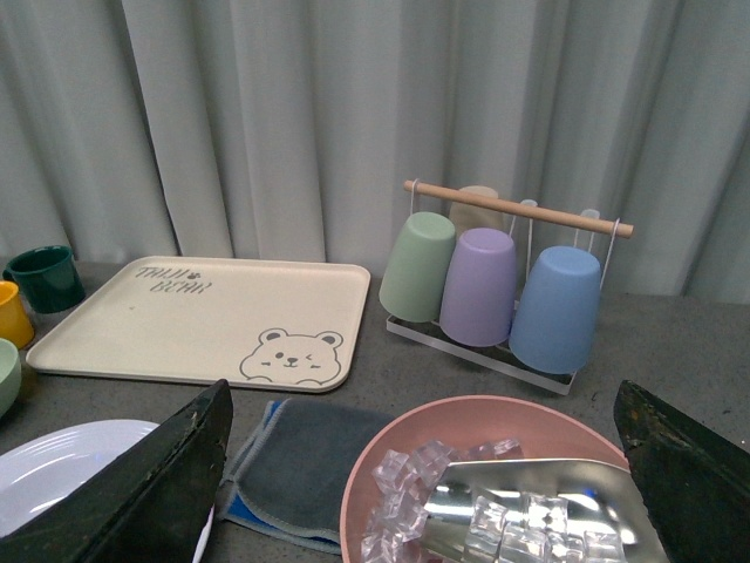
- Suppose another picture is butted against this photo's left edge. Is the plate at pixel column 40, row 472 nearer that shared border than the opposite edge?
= yes
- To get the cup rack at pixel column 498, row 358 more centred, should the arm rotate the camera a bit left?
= no
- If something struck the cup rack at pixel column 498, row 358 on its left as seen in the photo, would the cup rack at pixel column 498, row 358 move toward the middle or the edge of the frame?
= the edge
